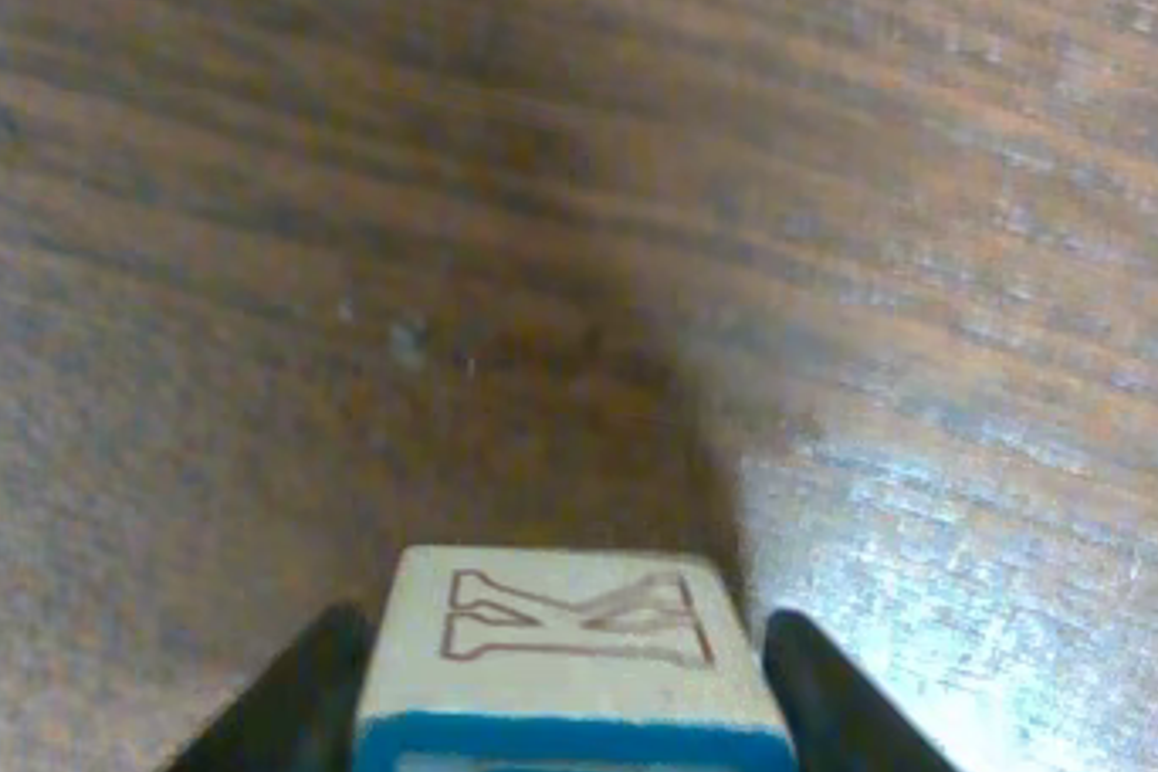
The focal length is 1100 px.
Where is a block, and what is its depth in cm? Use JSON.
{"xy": [573, 743], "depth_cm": 6.6}
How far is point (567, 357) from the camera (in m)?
0.105
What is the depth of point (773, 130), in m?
0.105
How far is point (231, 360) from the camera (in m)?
0.104
